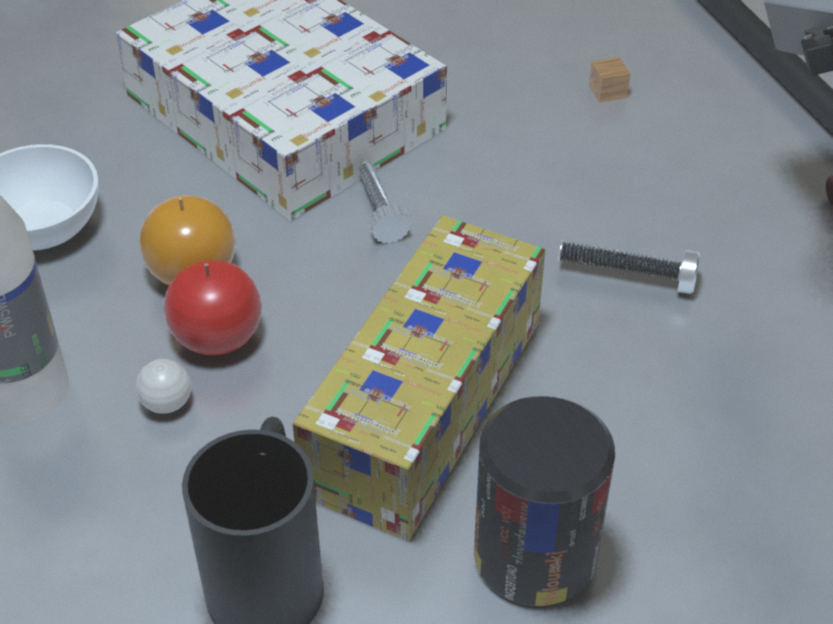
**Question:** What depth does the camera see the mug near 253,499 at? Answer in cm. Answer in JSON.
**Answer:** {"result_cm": 78.1}

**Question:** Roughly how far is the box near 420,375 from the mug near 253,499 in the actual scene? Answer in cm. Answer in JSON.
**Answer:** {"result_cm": 12.4}

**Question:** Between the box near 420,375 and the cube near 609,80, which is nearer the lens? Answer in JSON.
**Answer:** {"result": "box"}

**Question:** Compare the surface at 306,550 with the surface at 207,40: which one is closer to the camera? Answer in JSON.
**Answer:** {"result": "surface at 306,550"}

